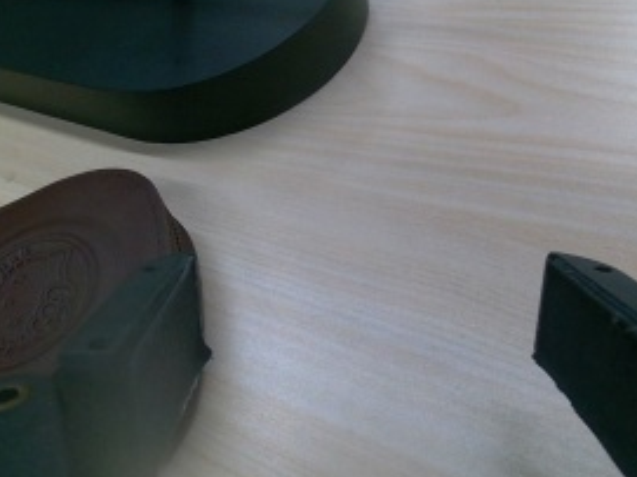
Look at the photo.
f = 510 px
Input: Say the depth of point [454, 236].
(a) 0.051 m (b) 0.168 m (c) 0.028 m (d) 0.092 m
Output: (b)
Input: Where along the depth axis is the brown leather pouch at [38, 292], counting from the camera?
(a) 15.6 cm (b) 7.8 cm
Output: (a)
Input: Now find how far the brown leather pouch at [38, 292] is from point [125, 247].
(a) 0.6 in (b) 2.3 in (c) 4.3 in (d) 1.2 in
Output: (d)
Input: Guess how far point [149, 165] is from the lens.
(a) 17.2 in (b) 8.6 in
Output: (b)
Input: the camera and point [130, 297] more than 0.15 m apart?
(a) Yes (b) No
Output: (b)
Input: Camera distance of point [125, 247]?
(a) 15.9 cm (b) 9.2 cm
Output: (a)
